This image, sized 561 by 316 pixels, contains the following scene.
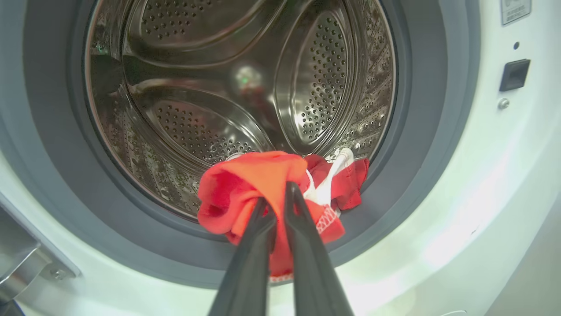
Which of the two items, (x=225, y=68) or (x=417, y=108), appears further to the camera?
(x=225, y=68)

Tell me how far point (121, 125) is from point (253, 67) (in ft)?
0.930

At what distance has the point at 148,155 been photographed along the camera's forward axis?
437mm

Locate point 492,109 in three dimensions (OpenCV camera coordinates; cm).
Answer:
(17.2, -4.0, 16.9)

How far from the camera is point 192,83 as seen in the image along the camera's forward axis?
46.1cm

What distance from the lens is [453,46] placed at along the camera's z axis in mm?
141

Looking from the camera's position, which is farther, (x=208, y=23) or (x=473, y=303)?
(x=208, y=23)

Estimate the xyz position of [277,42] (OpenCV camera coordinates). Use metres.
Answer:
(-0.006, -0.232, 0.441)

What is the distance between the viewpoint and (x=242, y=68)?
0.457 m

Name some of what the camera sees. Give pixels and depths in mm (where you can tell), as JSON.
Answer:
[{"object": "perforated steel drum", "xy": [210, 87], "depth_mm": 468}, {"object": "grey rubber gasket", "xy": [55, 153], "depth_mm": 138}, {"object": "bright red clothes", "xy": [245, 184]}]

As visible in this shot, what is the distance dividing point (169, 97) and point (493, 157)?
0.535 metres

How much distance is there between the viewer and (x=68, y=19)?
0.432ft

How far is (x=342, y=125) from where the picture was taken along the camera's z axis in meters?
0.524

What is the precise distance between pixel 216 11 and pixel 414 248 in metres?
0.497

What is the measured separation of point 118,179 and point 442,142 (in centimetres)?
29.7

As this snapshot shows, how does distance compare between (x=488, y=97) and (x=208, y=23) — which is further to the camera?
(x=208, y=23)

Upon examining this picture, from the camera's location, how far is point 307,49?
45.2 centimetres

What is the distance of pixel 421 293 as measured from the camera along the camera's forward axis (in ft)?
0.837
